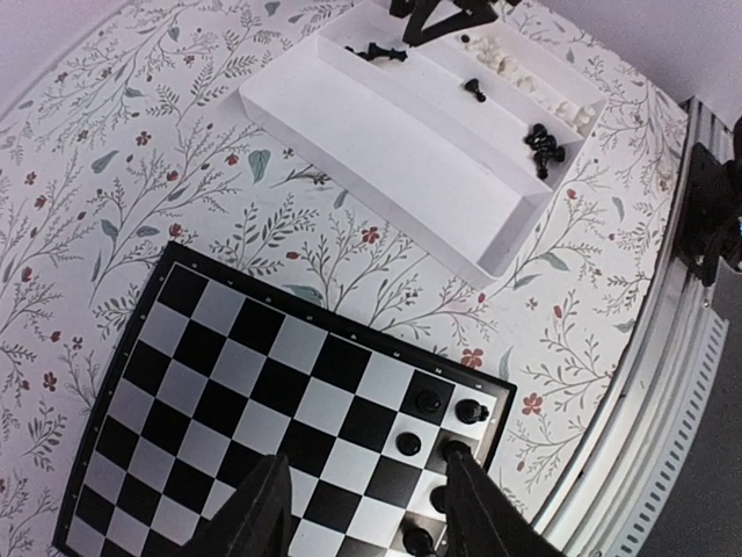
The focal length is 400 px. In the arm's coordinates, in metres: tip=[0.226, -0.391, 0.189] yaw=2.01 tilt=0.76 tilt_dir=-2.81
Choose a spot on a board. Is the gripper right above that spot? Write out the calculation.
Board: pixel (233, 371)
Spot straight below the gripper: (346, 426)
Gap right in the picture ≈ -0.077 m
Gap up in the picture ≈ 0.035 m
Picture right, in the arm's axes = (cos(yaw), sin(yaw)) = (cos(2.01), sin(2.01)) = (-0.425, 0.905)
Picture up, in the arm's axes = (-sin(yaw), cos(yaw)) = (-0.905, -0.425)
Move = gap right · picture right + gap up · picture up = -0.077 · (-0.425, 0.905) + 0.035 · (-0.905, -0.425) = (0.001, -0.085) m
New position = tip + move = (0.226, -0.391) + (0.001, -0.085) = (0.227, -0.476) m
Distance to move = √(0.001² + (-0.085)²) = 0.085 m
Lined up (within 0.02 m)? 0.085 ≥ 0.02, so no
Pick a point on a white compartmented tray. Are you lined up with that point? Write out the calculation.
White compartmented tray: pixel (436, 159)
Spot straight below the gripper: (346, 426)
Gap right in the picture ≈ 0.076 m
Gap up in the picture ≈ 0.215 m
Picture right, in the arm's axes = (cos(yaw), sin(yaw)) = (cos(2.01), sin(2.01)) = (-0.425, 0.905)
Picture up, in the arm's axes = (-sin(yaw), cos(yaw)) = (-0.905, -0.425)
Move = gap right · picture right + gap up · picture up = 0.076 · (-0.425, 0.905) + 0.215 · (-0.905, -0.425) = (-0.227, -0.023) m
New position = tip + move = (0.226, -0.391) + (-0.227, -0.023) = (-0.001, -0.414) m
Distance to move = √((-0.227)² + (-0.023)²) = 0.228 m
Lined up (within 0.02 m)? 0.228 ≥ 0.02, so no
